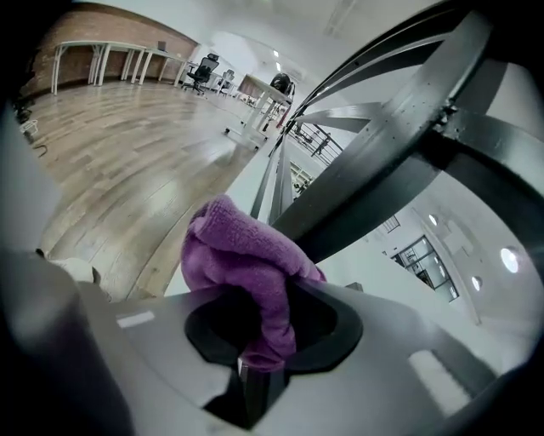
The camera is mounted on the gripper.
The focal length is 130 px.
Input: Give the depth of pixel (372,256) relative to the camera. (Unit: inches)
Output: about 47.1 in
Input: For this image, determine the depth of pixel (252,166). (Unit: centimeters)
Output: about 99.6 cm
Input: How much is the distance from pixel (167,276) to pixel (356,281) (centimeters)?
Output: about 163.8 cm
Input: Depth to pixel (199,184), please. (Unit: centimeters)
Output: about 69.3 cm
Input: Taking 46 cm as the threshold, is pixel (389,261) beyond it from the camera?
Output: yes
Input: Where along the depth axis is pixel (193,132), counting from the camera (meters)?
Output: about 1.035 m
